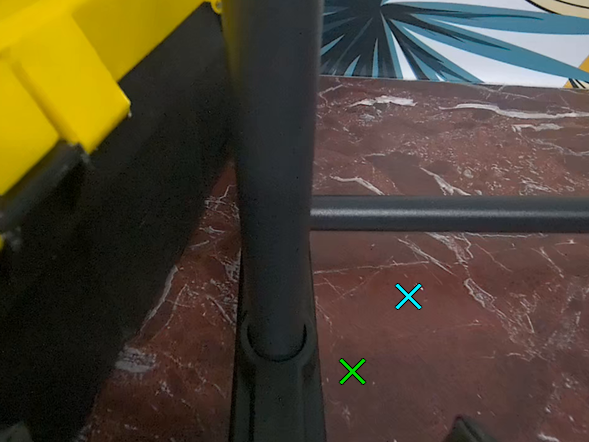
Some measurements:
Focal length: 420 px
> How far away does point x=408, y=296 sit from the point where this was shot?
23.9 centimeters
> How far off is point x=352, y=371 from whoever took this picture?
20.8 centimeters
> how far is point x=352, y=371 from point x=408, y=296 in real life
5.4 centimeters
